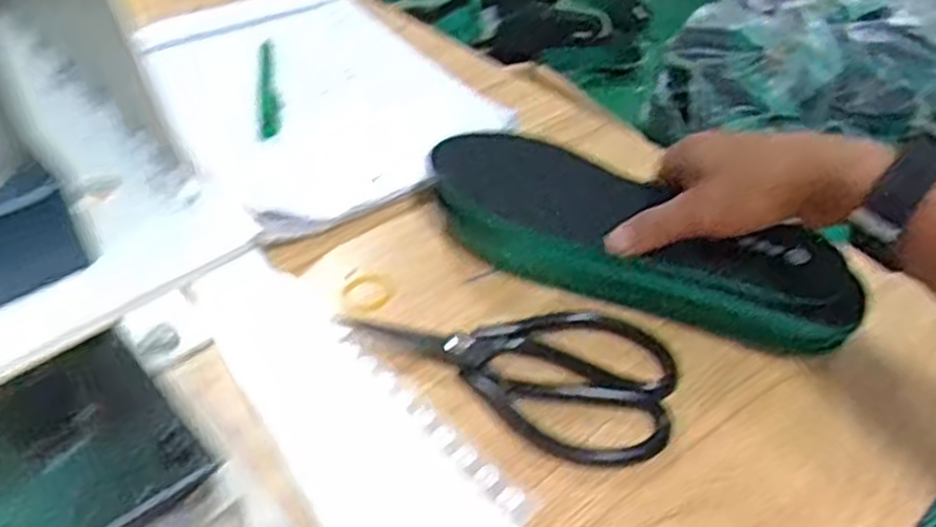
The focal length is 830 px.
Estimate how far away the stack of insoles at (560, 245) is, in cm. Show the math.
Edge pixels: (435, 176), (864, 317)
Real size ≈ 27.1 cm
Apparent size = √((864 - 435)² + (317 - 176)²) = 452 px
Depth = focal length · real size / apparent size = 830 · 27.1 / 452 = 49.8 cm
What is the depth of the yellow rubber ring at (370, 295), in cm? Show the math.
Edge pixels: (340, 292), (393, 292)
Real size ≈ 3.2 cm
Apparent size = 393 - 340 = 53 px
Depth = focal length · real size / apparent size = 830 · 3.2 / 53 = 50.1 cm
